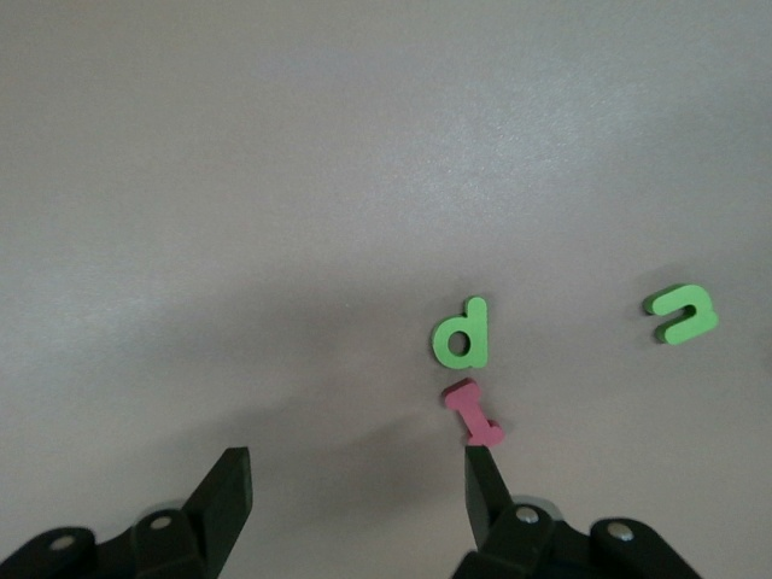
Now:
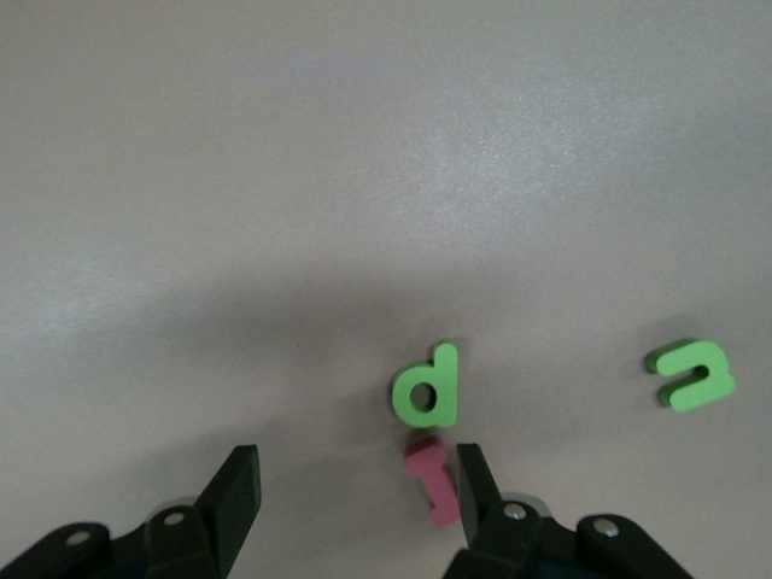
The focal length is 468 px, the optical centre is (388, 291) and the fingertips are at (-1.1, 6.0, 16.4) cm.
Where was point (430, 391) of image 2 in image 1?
[464, 338]
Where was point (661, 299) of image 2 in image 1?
[654, 252]
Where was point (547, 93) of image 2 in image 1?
[551, 84]
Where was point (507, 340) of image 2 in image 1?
[527, 292]
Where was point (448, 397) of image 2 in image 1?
[480, 343]
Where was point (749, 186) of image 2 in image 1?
[723, 154]
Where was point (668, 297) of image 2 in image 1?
[660, 250]
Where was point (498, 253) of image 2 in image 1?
[516, 220]
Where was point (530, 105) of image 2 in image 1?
[537, 94]
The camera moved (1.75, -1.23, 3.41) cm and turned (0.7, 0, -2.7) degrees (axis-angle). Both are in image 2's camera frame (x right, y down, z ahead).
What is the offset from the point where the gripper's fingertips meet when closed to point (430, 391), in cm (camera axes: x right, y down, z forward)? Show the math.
Same point in image 1: (464, 338)
Lens distortion: small
Corrected for the turn = (464, 338) rotated by (-0.7, 0, 2.7) degrees = (462, 347)
Parallax in y = 347 - 391 = -44 px
Pixels from centre = 347 - 291 = 56 px
Depth = (focal length * move down - pixels from centre * move ahead) / parallax = (468 * (-1.23) - 56 * 3.41) / (-44) = (-575.64 - 190.96) / (-44) = -766.6 / (-44) = 17.4 cm
Right of the camera = (x - centre x) * depth / focal length = (430 - 388) * 17.4 / 468 = 1.6 cm
Down from the camera = (y - centre y) * depth / focal length = (391 - 291) * 17.4 / 468 = 3.7 cm
Offset = (right, down, depth) - fingertips = (1.6, 3.7, 17.4) - (-1.1, 6.0, 16.4) = (2.7, -2.3, 1.0) cm
Would the fingertips close on that exact spot? no
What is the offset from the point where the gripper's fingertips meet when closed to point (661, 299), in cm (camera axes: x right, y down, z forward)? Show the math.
Same point in image 1: (654, 252)
Lens distortion: small
Corrected for the turn = (654, 252) rotated by (-0.7, 0, 2.7) degrees = (655, 270)
Parallax in y = 270 - 299 = -29 px
Pixels from centre = 270 - 291 = -21 px
Depth = (focal length * move down - pixels from centre * move ahead) / parallax = (468 * (-1.23) - (-21) * 3.41) / (-29) = (-575.64 - (-71.61)) / (-29) = -504.03 / (-29) = 17.4 cm
Right of the camera ~ 10.3 cm
Down from the camera ~ 0.3 cm
Offset = (right, down, depth) - fingertips = (10.3, 0.3, 17.4) - (-1.1, 6.0, 16.4) = (11.4, -5.7, 1.0) cm
Would the fingertips close on that exact spot? no
